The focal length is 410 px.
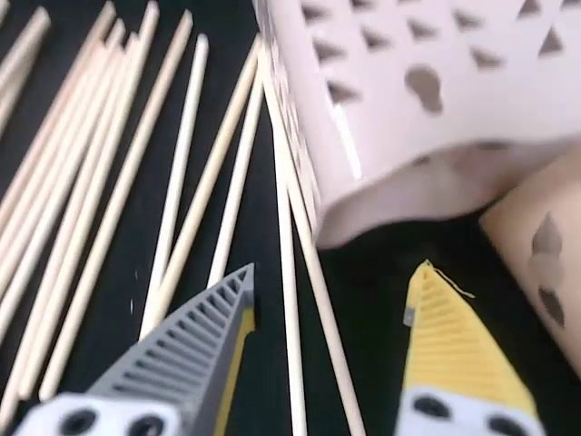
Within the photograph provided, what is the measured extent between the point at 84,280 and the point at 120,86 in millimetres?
100

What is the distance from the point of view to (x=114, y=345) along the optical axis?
0.179m

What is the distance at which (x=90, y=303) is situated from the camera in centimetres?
18.4

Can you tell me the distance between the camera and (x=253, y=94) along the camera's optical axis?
0.707ft

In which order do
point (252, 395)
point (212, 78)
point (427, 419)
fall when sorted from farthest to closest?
point (212, 78) → point (252, 395) → point (427, 419)

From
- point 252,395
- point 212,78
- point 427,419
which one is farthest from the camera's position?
point 212,78

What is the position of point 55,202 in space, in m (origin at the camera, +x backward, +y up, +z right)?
(-0.196, 0.005, -0.106)

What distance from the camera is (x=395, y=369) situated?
176 mm

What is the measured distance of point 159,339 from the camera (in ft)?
0.313

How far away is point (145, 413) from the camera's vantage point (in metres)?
0.071

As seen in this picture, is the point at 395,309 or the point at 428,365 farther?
the point at 395,309

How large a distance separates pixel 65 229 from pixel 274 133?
10.9 cm

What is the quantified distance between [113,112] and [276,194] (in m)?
0.095

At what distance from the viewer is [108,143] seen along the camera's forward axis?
0.205 meters

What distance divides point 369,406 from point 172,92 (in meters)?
0.177

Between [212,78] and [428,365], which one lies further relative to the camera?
[212,78]

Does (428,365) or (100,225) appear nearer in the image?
(428,365)

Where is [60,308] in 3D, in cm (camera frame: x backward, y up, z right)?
(-18.2, -4.2, -9.7)

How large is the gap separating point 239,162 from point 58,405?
14.5cm

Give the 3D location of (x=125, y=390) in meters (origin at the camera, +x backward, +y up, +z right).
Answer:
(-0.080, -0.034, -0.030)

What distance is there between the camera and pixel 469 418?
0.071m

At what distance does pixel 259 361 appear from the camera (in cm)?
17.7

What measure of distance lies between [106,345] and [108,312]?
0.54 inches
